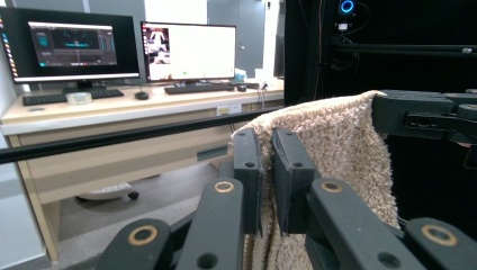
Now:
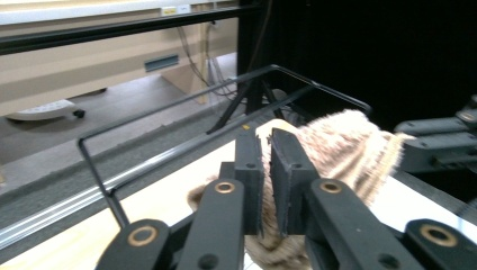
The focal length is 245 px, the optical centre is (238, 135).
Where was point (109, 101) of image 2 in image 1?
[161, 185]
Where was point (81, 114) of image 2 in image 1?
[135, 196]
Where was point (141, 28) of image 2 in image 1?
[199, 126]
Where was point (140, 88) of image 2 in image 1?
[189, 174]
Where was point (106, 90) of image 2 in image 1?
[160, 175]
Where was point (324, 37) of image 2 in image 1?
hidden
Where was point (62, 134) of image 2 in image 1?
[115, 214]
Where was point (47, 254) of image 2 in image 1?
out of view
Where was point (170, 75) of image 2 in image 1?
[218, 163]
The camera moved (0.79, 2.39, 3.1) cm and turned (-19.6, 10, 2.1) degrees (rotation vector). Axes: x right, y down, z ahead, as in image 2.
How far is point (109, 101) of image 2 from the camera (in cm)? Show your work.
In image 1: (161, 185)
Lens distortion: small
Without the rotation = (161, 185) rotated by (19.6, -10, -2.1) degrees = (112, 104)
Disparity in x = 112 − 109 = 3 px, too small to triangulate
Depth ≈ 170.8 cm
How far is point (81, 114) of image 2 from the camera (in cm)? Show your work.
In image 1: (135, 196)
Lens distortion: small
Without the rotation = (135, 196) rotated by (19.6, -10, -2.1) degrees = (85, 117)
Disparity in x = 85 − 81 = 4 px, too small to triangulate
Depth ≈ 151.9 cm
